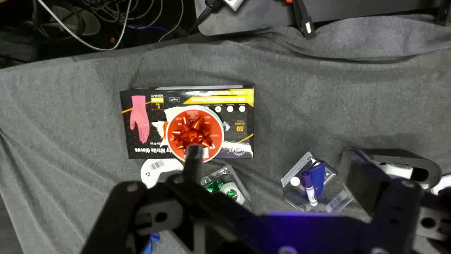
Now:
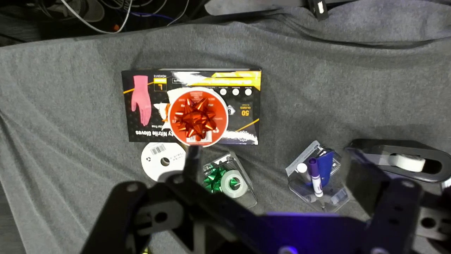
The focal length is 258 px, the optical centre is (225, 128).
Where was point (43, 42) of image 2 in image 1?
[42, 63]
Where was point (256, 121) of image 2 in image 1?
[251, 136]
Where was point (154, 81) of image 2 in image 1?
[151, 100]
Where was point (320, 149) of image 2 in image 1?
[313, 161]
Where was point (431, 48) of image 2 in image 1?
[414, 62]
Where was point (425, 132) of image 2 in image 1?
[413, 141]
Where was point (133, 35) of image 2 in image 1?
[130, 55]
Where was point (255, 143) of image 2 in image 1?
[251, 155]
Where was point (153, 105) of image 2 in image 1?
[151, 123]
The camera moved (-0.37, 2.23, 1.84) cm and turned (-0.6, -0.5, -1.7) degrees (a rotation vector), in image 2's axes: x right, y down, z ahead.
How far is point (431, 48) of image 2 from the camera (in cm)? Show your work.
Match in image 1: (414, 62)
Lens distortion: small
Without the rotation = (414, 62) rotated by (0.6, 0.5, 1.7) degrees = (420, 64)
Parallax in y = 64 - 48 = 16 px
Pixels from centre = 64 - 128 = -64 px
Depth = (focal length × move down - pixels from centre × move ahead) / parallax = (258 × 2.23 - (-64) × 1.84) / 16 = (575.34 - (-117.76)) / 16 = 693.1 / 16 = 43.3 cm
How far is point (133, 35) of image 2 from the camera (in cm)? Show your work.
Match in image 1: (130, 55)
Lens distortion: small
Without the rotation = (130, 55) rotated by (0.6, 0.5, 1.7) degrees = (135, 50)
Parallax in y = 50 - 35 = 15 px
Pixels from centre = 50 - 128 = -78 px
Depth = (focal length × move down - pixels from centre × move ahead) / parallax = (258 × 2.23 - (-78) × 1.84) / 15 = (575.34 - (-143.52)) / 15 = 718.86 / 15 = 47.9 cm
